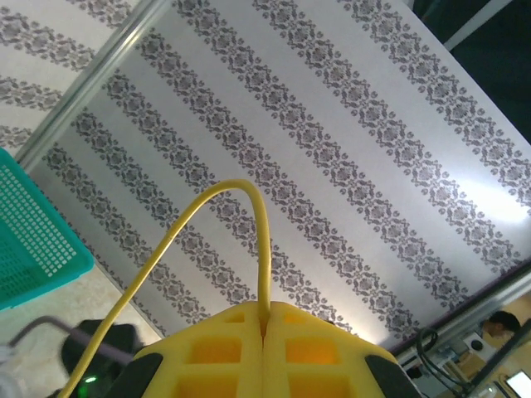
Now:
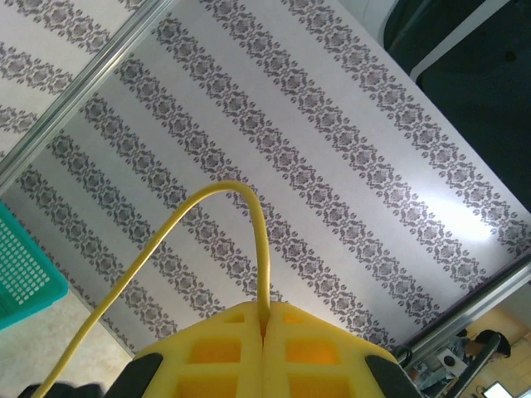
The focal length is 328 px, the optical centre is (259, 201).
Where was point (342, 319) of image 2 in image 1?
[364, 300]
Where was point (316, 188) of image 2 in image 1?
[341, 166]
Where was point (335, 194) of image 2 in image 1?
[360, 172]
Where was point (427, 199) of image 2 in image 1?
[459, 177]
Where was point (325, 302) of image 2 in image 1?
[348, 282]
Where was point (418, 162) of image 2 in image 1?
[450, 138]
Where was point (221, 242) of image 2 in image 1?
[243, 220]
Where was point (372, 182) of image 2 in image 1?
[400, 160]
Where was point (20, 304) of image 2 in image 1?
[49, 276]
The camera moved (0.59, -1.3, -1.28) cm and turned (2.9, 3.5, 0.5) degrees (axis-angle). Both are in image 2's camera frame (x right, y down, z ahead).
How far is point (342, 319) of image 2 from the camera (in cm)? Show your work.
Match in image 1: (364, 300)
Lens distortion: small
With the camera's turn undone = (364, 300) rotated by (-2.9, -3.5, -0.5) degrees = (345, 316)
Disparity in x = 345 - 342 = 3 px, too small to triangulate
Estimated depth ≈ 80.6 cm
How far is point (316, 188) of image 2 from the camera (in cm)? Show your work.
Match in image 1: (341, 166)
Lens distortion: small
With the camera's turn undone = (341, 166) rotated by (-2.9, -3.5, -0.5) degrees = (319, 182)
Disparity in y = 182 - 188 = -6 px, too small to triangulate
Estimated depth ≈ 77.8 cm
